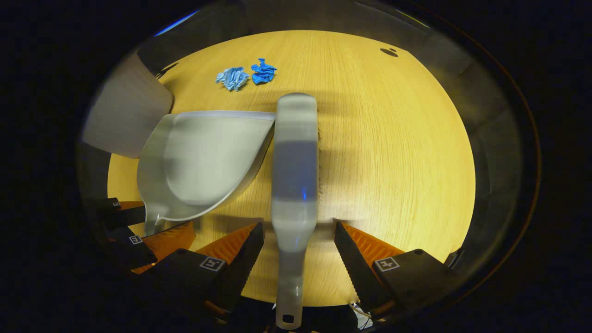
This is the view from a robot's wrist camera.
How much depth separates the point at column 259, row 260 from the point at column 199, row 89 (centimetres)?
6.9

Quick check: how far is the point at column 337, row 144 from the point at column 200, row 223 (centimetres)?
22.1

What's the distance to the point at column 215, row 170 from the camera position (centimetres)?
17.4

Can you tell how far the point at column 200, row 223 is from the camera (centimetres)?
16.5

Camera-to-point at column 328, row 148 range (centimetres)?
17.0

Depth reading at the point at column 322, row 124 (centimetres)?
17.7

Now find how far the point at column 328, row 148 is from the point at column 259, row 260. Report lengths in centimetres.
18.1

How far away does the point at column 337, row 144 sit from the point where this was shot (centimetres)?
17.0

